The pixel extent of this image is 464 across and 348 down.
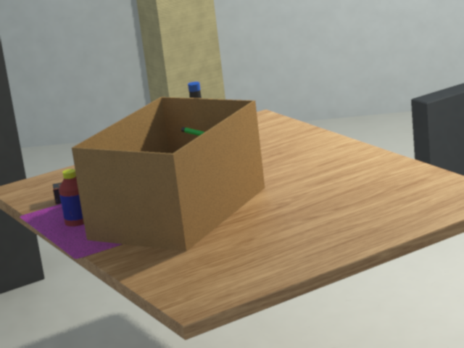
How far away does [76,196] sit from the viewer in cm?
264.5

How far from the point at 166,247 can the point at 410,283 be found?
133.4 centimetres

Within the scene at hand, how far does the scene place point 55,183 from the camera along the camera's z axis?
9.333ft

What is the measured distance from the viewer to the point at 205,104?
9.044 feet

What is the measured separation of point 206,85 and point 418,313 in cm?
210.4

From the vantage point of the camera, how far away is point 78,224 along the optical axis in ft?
8.749

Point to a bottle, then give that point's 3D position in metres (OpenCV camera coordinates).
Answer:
(70,199), at (-0.371, 0.059, 2.645)

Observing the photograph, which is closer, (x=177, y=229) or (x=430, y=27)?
(x=177, y=229)

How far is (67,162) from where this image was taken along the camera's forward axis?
5.138 metres

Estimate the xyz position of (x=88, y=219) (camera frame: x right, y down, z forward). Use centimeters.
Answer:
(-31.8, 10.1, 255.5)

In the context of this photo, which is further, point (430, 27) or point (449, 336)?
point (430, 27)

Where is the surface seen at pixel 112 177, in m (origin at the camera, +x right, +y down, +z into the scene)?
(-0.257, 0.007, 2.480)

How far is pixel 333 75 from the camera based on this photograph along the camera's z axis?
5.231 m

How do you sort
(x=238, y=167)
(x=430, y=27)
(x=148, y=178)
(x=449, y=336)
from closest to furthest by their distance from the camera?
1. (x=148, y=178)
2. (x=238, y=167)
3. (x=449, y=336)
4. (x=430, y=27)

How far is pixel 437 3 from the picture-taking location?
16.726 ft

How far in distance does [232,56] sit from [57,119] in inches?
34.37

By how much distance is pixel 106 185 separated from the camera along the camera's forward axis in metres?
2.497

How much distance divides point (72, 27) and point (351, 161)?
2626 mm
